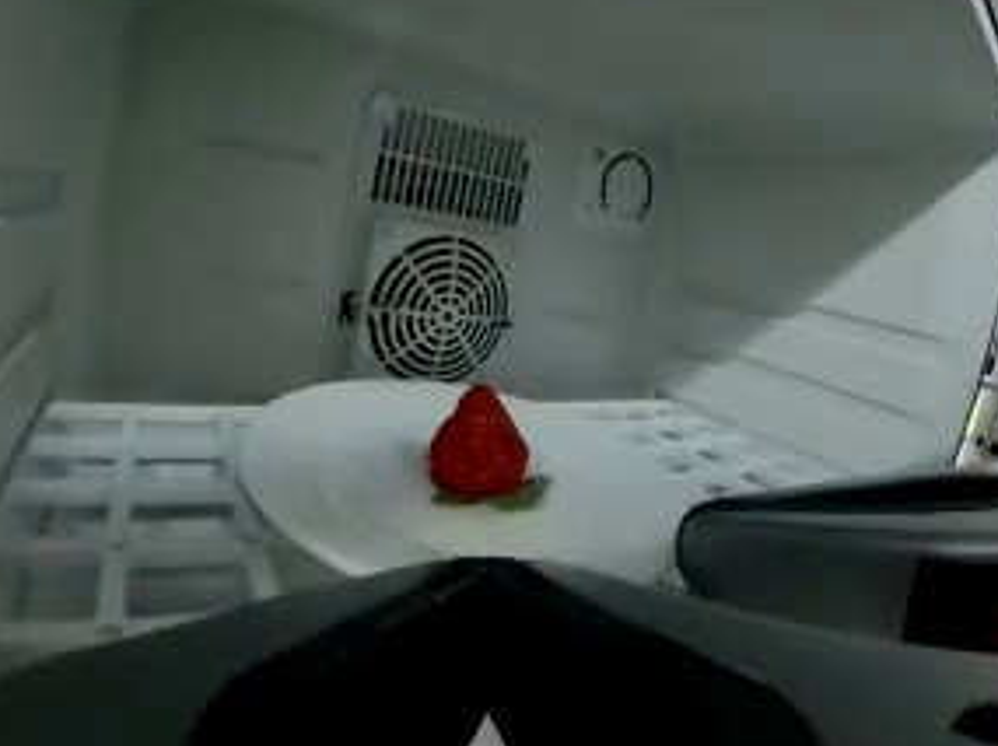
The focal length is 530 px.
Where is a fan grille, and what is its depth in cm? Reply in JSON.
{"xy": [435, 316], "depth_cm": 26.1}
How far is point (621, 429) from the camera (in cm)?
27.8
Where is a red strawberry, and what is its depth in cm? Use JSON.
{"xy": [481, 457], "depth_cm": 16.5}
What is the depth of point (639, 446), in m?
0.253
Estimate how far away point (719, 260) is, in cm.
32.1
